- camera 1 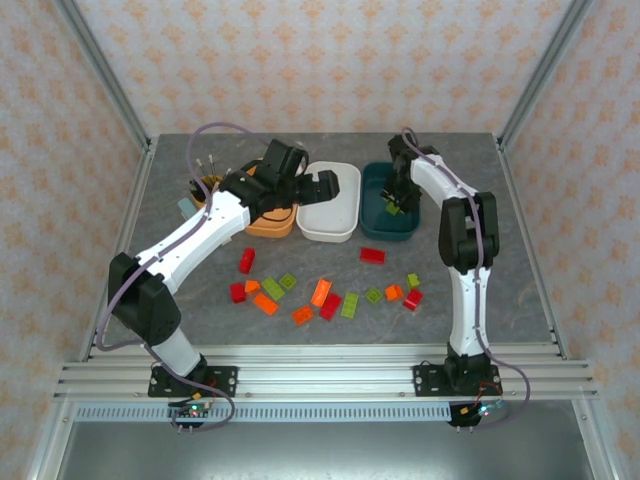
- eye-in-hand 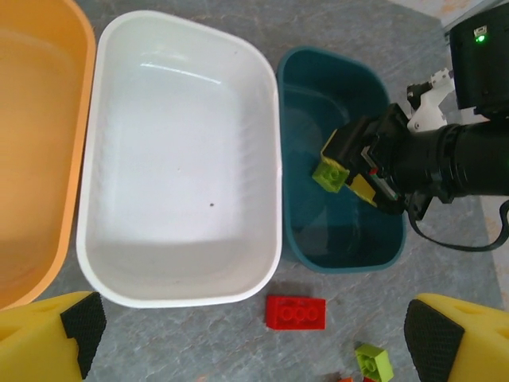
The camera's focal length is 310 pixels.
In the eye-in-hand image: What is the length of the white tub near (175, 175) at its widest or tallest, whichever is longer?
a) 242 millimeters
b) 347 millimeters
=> a
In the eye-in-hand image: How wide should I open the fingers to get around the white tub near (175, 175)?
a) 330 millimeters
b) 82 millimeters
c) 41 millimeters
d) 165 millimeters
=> d
